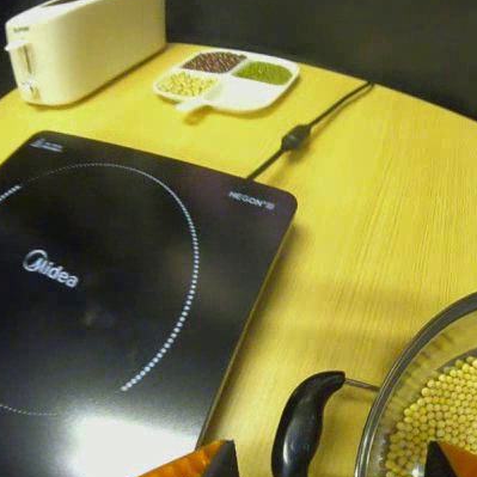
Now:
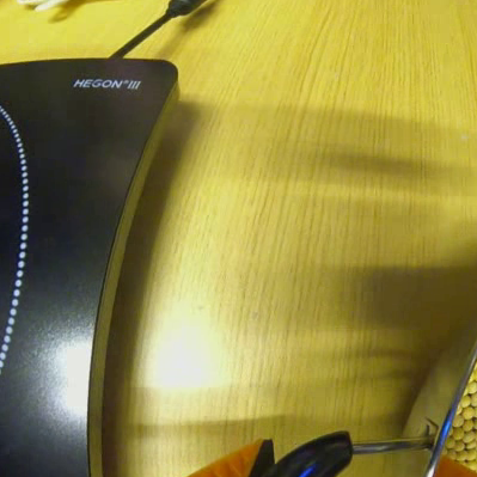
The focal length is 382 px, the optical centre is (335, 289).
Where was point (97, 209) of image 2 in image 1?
[239, 290]
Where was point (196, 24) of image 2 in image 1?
[298, 159]
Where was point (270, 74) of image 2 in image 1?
[348, 213]
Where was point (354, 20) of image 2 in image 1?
[409, 171]
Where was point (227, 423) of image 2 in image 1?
hidden
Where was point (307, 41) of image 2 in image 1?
[375, 187]
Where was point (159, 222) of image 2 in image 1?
[264, 308]
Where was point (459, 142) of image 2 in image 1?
out of view
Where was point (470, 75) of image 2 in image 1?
out of view
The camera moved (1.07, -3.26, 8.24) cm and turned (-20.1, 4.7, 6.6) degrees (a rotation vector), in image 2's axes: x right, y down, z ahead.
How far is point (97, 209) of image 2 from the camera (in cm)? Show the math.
Match in image 1: (239, 290)
Lens distortion: too large to triangulate
Estimated depth ≈ 11.9 cm
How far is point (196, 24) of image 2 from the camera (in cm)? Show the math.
Match in image 1: (298, 159)
Lens distortion: too large to triangulate
Estimated depth ≈ 19.2 cm
